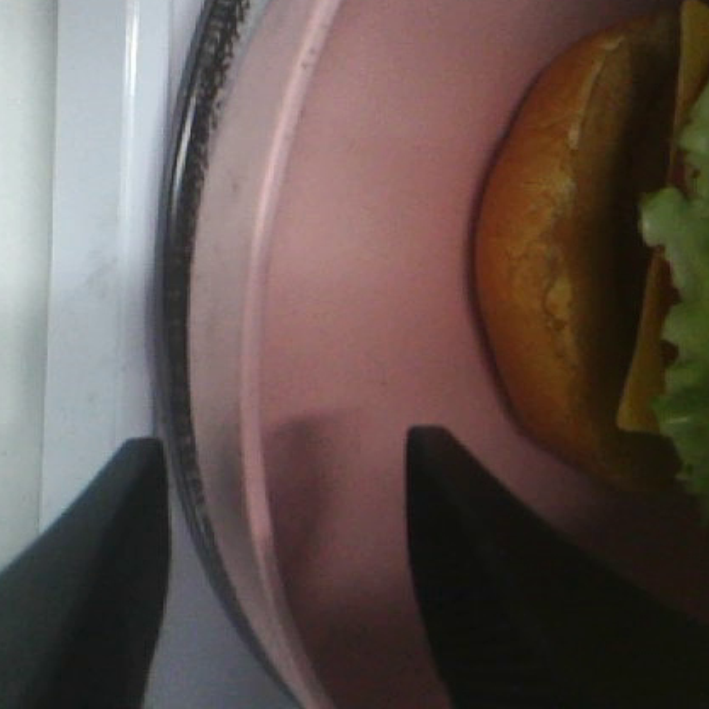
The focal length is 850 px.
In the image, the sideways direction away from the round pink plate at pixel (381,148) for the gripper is left.
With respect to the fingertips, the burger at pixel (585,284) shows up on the right side of the frame.
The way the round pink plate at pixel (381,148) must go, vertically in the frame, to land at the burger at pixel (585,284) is down.
